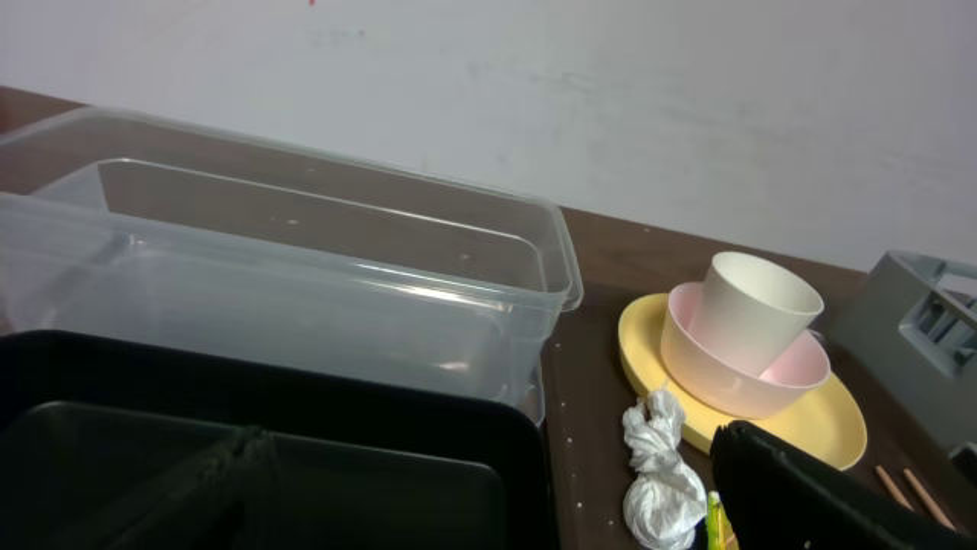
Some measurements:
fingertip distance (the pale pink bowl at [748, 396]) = 30.1cm.
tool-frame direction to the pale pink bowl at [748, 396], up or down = Down.
